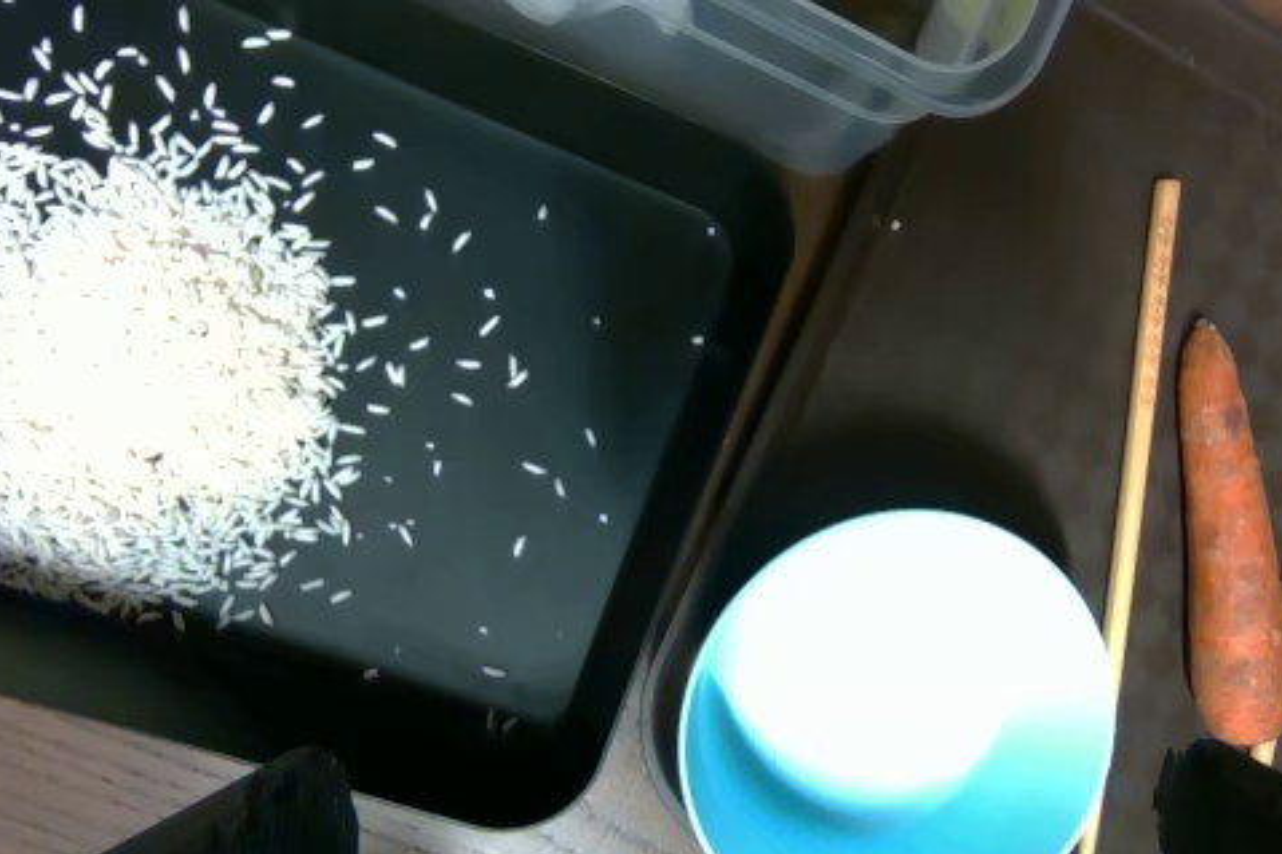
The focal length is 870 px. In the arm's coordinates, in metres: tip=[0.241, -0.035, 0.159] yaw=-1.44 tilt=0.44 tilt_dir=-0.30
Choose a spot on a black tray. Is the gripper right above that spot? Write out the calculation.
Black tray: at (657, 250)
Going straight down, the gripper lands at: (639, 567)
Gap right in the image ≈ 0.004 m
Gap up in the image ≈ 0.093 m
Image right, in the arm's axes = (cos(yaw), sin(yaw)) = (cos(-1.44), sin(-1.44)) = (0.130, -0.991)
Image up, in the arm's axes = (-sin(yaw), cos(yaw)) = (0.991, 0.130)
Move = gap right × image right + gap up × image up = 0.004 × (0.130, -0.991) + 0.093 × (0.991, 0.130) = (0.093, 0.008) m
Target = tip + move = (0.241, -0.035) + (0.093, 0.008) = (0.334, -0.027) m
Distance to move = √(0.093² + 0.008²) = 0.093 m
Lined up (within 0.02 m)? 0.093 ≥ 0.02, so no
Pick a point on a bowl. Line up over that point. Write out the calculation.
Bowl: at (895, 721)
Going straight down, the gripper lands at: (639, 567)
Gap right in the image ≈ 0.075 m
Gap up in the image ≈ -0.046 m
Image right, in the arm's axes = (cos(yaw), sin(yaw)) = (cos(-1.44), sin(-1.44)) = (0.130, -0.991)
Image up, in the arm's axes = (-sin(yaw), cos(yaw)) = (0.991, 0.130)
Move = gap right × image right + gap up × image up = 0.075 × (0.130, -0.991) + (-0.046) × (0.991, 0.130) = (-0.036, -0.080) m
Target = tip + move = (0.241, -0.035) + (-0.036, -0.080) = (0.205, -0.115) m
Distance to move = √((-0.036)² + (-0.080)²) = 0.088 m
Lined up before moving (within 0.02 m)? 0.088 ≥ 0.02, so no
